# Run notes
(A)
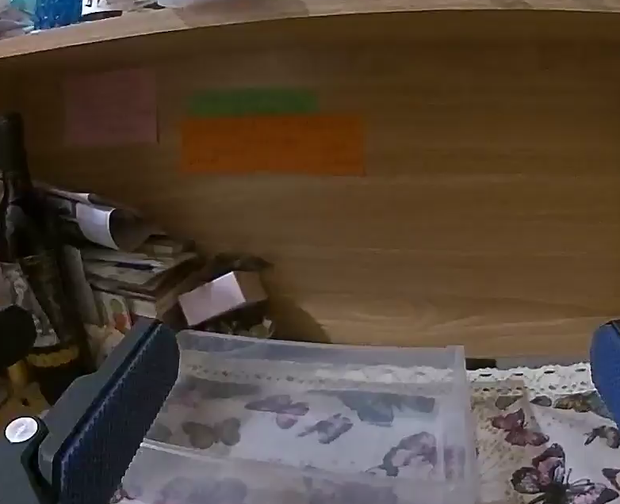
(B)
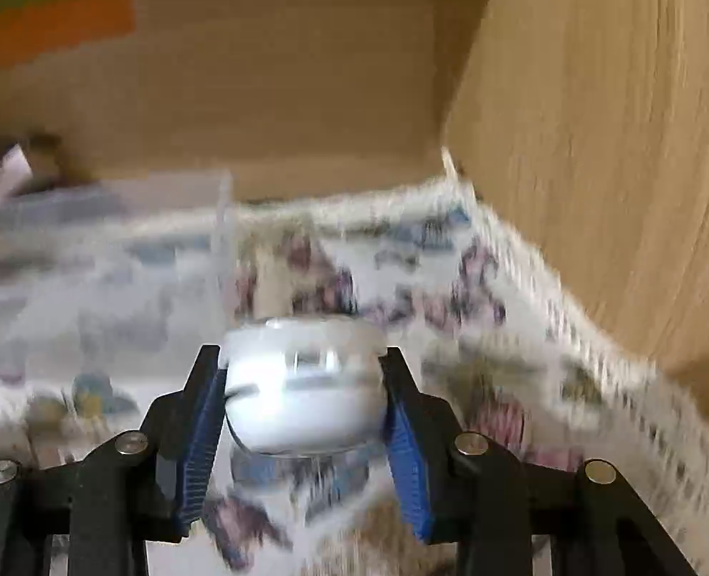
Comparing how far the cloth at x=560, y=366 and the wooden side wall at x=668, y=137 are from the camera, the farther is the cloth.
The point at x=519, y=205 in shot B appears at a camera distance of 12.6 in.
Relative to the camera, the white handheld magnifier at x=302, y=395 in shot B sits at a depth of 3.8 in.
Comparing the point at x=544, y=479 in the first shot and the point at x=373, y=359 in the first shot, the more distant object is the point at x=373, y=359 in the first shot.
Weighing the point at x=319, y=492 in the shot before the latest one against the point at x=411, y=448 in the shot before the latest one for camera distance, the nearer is the point at x=319, y=492 in the shot before the latest one.
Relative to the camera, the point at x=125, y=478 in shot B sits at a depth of 2.6 in.
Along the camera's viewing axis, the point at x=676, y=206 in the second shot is 6.9 in out.
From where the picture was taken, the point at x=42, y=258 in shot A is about 16.4 in away.
